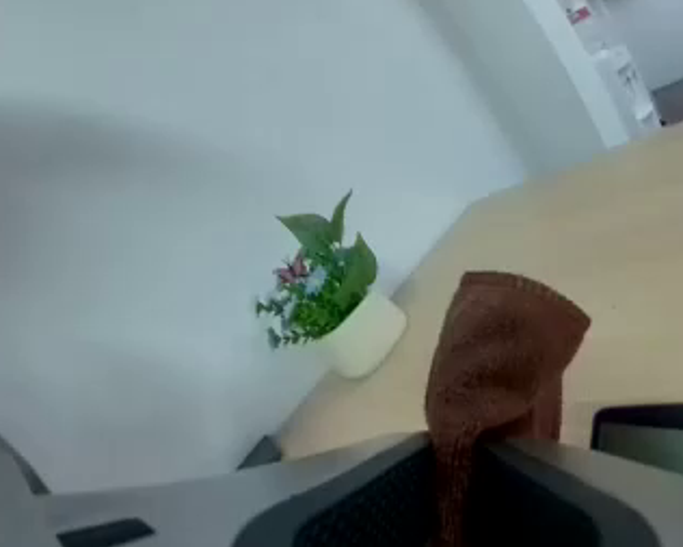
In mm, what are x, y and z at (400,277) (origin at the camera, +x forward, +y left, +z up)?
(653, -118, -9)

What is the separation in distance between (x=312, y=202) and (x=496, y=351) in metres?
0.546

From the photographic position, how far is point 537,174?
0.997 m

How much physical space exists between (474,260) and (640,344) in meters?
0.330

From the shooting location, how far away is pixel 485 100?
925mm

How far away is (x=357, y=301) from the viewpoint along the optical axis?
1.456 ft

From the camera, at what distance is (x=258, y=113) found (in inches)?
22.92

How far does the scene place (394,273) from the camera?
25.58 inches

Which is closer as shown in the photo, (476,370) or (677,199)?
(476,370)

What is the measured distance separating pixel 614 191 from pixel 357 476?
481 millimetres

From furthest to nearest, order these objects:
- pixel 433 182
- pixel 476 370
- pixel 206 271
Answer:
1. pixel 433 182
2. pixel 206 271
3. pixel 476 370

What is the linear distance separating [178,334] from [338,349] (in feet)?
0.775

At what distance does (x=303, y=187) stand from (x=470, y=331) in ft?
1.789

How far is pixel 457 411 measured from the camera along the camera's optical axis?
8.9 cm

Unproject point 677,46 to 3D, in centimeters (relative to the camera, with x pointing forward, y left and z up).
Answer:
(230.4, -437.5, 332.5)

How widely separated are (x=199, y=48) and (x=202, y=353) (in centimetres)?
52.9

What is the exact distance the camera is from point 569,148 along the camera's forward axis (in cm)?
89.2

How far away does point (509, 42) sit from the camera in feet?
2.716

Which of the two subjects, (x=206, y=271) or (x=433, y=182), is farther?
(x=433, y=182)

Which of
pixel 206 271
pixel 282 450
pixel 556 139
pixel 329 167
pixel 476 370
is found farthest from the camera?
pixel 556 139

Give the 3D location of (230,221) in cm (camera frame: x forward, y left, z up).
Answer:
(53.5, 18.0, 8.1)

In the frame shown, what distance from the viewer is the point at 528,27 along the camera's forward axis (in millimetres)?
759

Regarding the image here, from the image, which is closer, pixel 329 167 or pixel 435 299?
pixel 435 299
